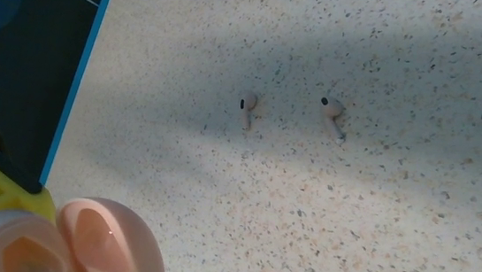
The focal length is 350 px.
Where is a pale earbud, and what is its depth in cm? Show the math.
Pixel: (332, 107)
Edges: (332, 97), (334, 138)
Apparent size = sqrt((334 - 332)^2 + (138 - 97)^2) = 41 px
Physical size ≈ 2.6 cm
Distance = focal length * physical size / apparent size = 350 * 2.6 / 41 = 22.2 cm
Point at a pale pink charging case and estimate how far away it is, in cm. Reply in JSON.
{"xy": [20, 271], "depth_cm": 8.8}
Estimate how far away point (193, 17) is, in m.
0.395
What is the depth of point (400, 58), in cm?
20.8
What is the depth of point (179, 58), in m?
0.393
